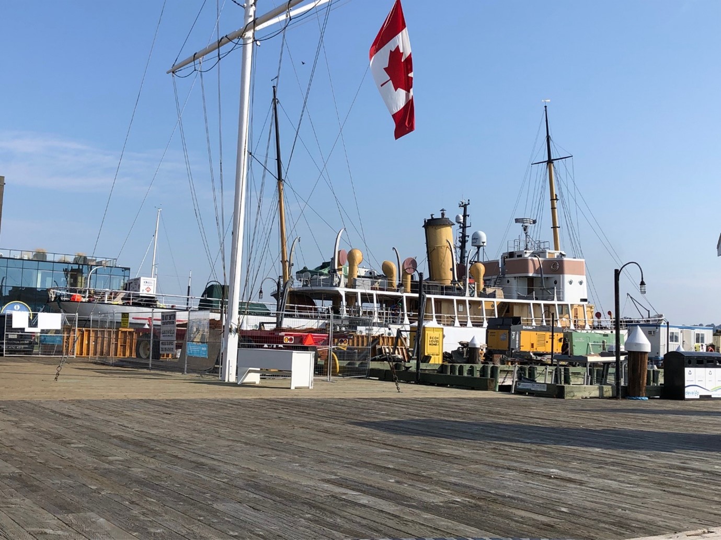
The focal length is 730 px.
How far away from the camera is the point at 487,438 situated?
8.98 metres

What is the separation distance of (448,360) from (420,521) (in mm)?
31256

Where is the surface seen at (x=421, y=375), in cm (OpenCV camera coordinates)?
(180, 311, 2131)

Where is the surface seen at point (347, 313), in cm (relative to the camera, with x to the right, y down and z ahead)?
(-73, 245, 4066)

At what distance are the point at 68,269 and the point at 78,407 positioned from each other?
133 feet

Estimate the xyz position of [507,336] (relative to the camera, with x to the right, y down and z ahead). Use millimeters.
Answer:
(7623, 3432, 37625)

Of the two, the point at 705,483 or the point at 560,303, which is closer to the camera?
the point at 705,483

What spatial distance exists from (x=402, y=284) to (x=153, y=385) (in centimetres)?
2972

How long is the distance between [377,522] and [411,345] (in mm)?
29666

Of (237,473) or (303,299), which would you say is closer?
(237,473)

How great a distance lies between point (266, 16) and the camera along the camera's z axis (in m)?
18.8

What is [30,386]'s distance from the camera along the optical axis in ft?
47.0

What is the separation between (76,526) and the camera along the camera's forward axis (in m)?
4.18

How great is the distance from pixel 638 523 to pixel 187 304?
30.4 metres

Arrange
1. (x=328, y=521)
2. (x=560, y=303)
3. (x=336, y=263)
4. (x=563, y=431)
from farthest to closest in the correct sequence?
(x=560, y=303) → (x=336, y=263) → (x=563, y=431) → (x=328, y=521)

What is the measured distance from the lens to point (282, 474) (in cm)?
604

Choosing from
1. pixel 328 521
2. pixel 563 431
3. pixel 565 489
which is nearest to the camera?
pixel 328 521

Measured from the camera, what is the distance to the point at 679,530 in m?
4.53

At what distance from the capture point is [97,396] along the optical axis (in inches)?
497

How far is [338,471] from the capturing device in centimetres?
629

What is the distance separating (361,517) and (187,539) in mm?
1164

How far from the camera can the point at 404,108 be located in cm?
1511

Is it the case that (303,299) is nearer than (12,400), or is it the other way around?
(12,400)
